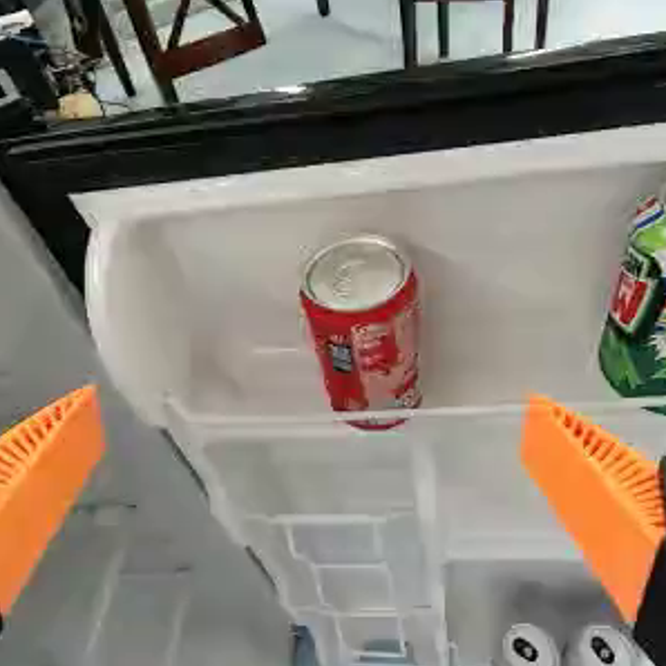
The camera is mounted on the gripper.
Say someone nudges the fridge located at column 130, row 251 straight toward the middle of the picture. Would it slide right or left?

right

To find the fridge located at column 130, row 251 in a copy of this photo rotated 180 degrees, should you look on the right or left?

right

